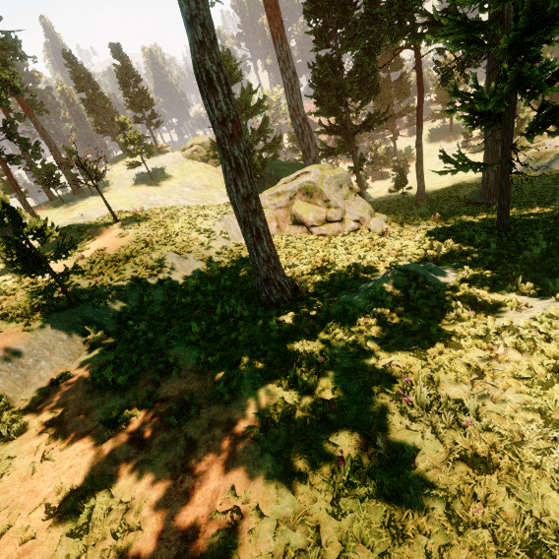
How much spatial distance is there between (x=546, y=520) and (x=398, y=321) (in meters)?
4.45

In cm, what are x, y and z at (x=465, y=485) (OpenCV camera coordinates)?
(208, 229, 360)

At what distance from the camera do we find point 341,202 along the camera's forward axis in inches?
699

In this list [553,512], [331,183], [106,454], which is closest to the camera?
[553,512]

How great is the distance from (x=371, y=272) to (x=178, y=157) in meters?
47.5

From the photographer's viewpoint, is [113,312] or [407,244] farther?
[407,244]

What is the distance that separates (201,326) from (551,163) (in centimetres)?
3440

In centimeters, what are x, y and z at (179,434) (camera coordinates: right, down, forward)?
(-177, 273, 567)

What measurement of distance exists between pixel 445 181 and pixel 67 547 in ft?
149

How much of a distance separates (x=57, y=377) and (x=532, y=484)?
963 centimetres

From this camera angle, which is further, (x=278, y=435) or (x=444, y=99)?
(x=444, y=99)

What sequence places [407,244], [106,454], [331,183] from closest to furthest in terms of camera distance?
[106,454], [407,244], [331,183]

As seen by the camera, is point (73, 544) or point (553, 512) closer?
point (553, 512)

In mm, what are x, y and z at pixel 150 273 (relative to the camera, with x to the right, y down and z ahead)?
(-5012, -275, 12168)

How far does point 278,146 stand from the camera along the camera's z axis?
1522 inches

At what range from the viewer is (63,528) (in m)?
4.69

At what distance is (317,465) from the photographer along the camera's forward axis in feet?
14.7

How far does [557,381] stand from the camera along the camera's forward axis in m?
4.76

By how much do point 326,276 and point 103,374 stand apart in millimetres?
7199

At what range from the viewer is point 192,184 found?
45544mm

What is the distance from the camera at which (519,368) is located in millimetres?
5174

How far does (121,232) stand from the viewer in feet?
55.8

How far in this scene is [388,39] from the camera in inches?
886
